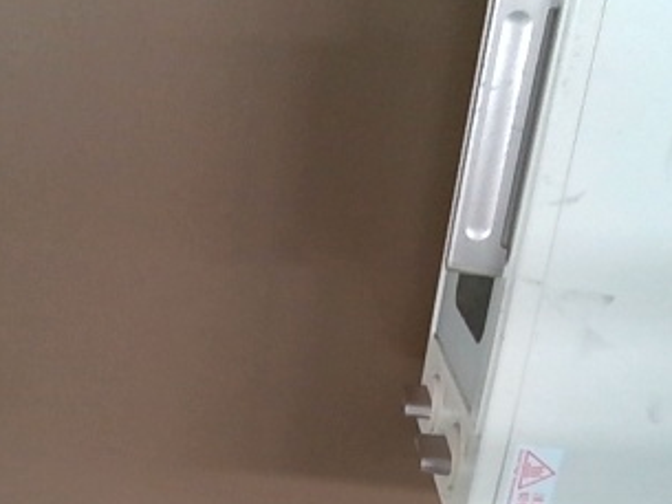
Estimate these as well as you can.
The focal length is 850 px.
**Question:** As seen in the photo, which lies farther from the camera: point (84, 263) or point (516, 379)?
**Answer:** Point (84, 263).

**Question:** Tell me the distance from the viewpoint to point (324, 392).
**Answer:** About 62.0cm.

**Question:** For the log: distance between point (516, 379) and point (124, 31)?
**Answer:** About 33.3cm.

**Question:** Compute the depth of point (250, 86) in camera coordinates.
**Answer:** About 56.5cm.

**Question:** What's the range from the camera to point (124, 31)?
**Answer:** About 55.2cm.

